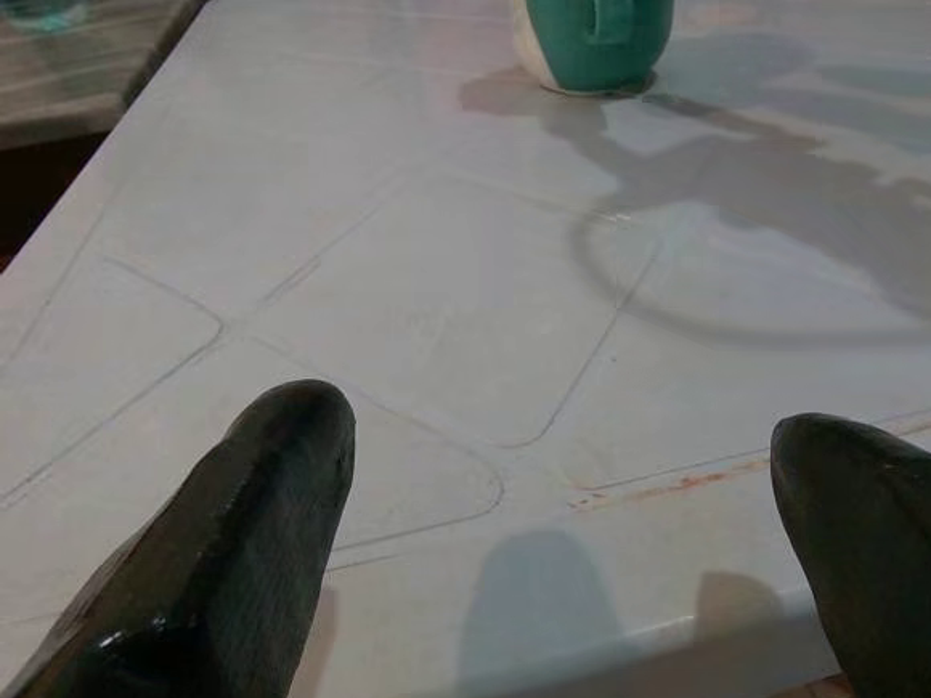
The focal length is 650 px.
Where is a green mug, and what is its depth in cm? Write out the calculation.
Location: (583, 47)
Endpoints: (516, 46), (665, 46)
Size in pixels = 665 - 516 = 149 px
True size ~ 7.3 cm
Depth = focal length * true size / size in pixels = 650 * 7.3 / 149 = 31.8 cm
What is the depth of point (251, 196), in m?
0.275
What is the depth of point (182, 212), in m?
0.272
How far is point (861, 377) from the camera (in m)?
0.159
